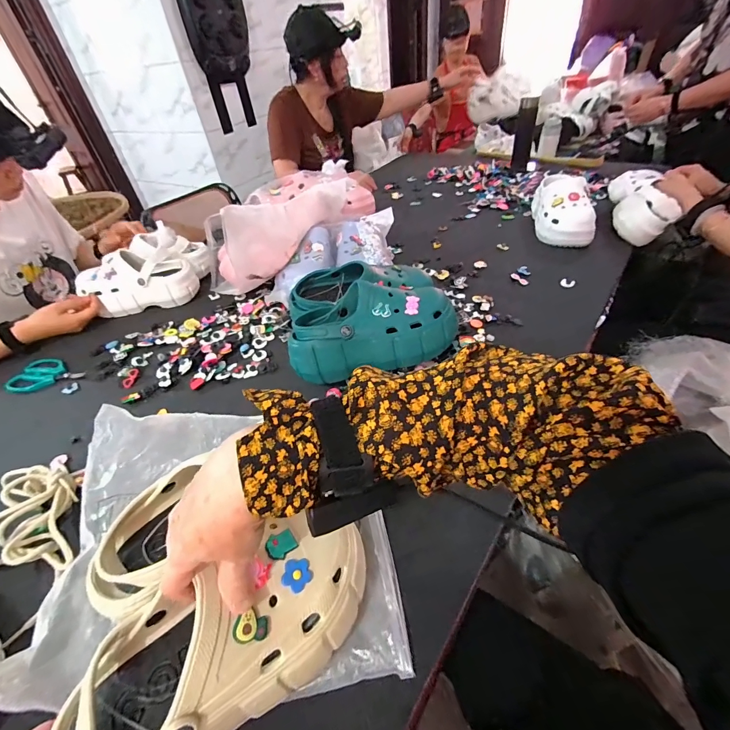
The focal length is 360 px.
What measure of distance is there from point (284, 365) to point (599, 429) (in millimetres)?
501

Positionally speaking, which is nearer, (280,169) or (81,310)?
(81,310)

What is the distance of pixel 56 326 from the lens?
73.5cm

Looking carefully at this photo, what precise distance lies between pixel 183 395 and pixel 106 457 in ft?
0.53

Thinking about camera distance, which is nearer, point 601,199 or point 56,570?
point 56,570

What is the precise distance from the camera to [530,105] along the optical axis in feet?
4.32

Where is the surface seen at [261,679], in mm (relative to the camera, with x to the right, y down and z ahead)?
(-77, 235, 268)

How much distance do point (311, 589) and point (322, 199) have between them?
724 mm

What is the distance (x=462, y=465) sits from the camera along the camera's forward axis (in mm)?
248

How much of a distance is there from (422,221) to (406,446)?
962 millimetres

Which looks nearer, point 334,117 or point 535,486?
point 535,486

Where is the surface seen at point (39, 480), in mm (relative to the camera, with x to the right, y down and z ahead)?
(-424, 151, 468)

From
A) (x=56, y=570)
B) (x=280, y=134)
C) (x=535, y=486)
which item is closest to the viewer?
(x=535, y=486)

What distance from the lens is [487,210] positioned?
1089 millimetres

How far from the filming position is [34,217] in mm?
880

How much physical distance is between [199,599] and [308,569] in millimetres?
83

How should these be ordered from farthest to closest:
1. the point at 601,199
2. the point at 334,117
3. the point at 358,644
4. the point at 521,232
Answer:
the point at 334,117, the point at 601,199, the point at 521,232, the point at 358,644

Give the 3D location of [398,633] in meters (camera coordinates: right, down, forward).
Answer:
(0.030, 0.242, 0.323)

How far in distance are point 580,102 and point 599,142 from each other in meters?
0.66

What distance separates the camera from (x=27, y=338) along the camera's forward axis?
0.71m

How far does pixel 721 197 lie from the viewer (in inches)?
38.06

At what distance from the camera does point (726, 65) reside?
4.478 ft

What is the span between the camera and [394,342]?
1.727ft
